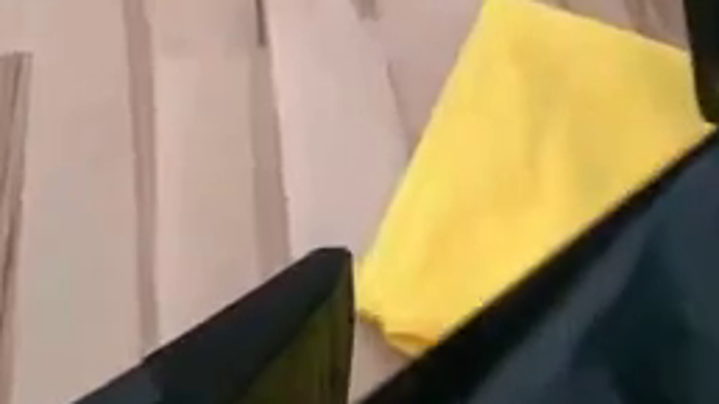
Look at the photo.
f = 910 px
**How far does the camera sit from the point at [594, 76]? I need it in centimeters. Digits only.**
33.2

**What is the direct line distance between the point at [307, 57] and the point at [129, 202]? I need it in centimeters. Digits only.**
8.6

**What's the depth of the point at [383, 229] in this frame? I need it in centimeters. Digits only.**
30.7

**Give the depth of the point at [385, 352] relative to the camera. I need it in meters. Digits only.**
0.296

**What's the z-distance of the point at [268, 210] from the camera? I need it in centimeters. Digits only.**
32.5

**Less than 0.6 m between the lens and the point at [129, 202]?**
Yes.

